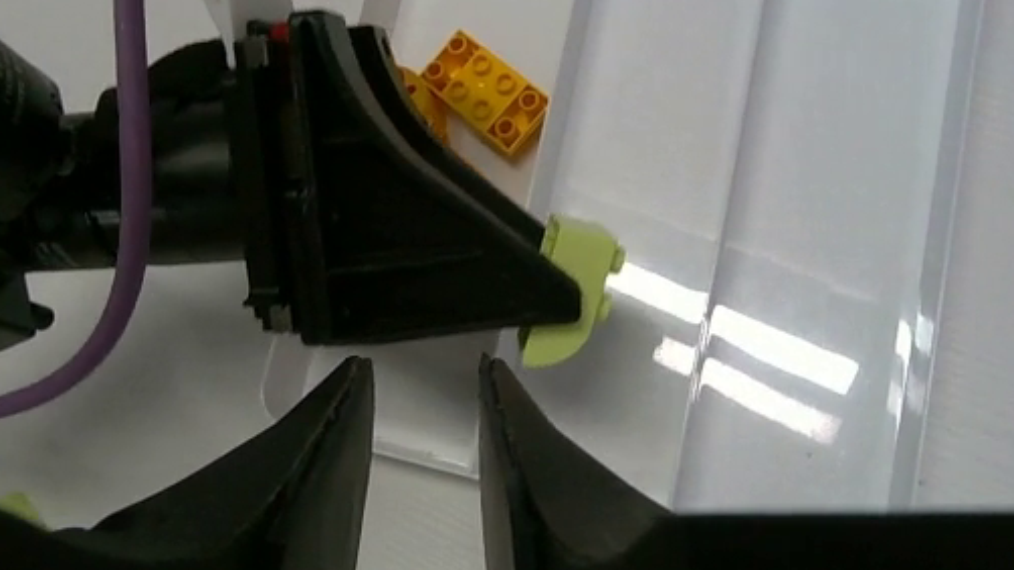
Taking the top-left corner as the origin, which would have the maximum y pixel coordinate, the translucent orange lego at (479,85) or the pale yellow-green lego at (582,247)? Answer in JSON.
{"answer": "the pale yellow-green lego"}

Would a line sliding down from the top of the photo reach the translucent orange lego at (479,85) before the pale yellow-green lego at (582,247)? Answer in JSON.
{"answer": "yes"}

